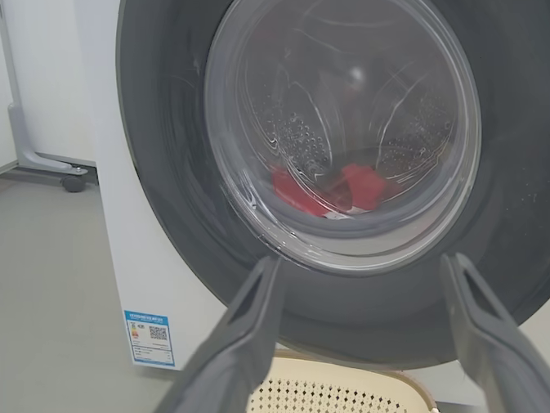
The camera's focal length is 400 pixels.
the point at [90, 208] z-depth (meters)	1.002
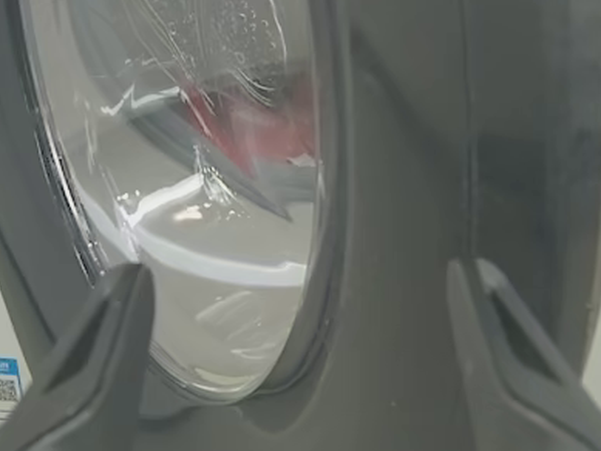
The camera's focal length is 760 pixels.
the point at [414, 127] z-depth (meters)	0.141
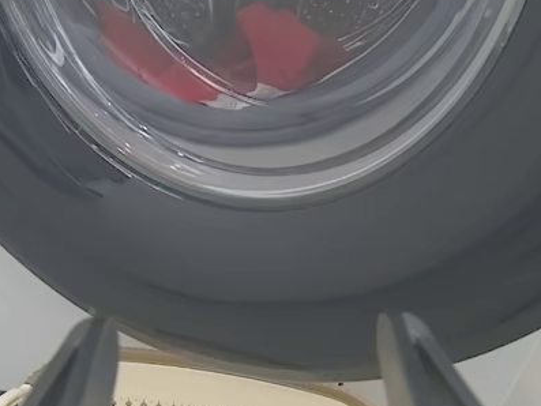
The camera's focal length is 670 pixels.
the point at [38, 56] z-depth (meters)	0.406
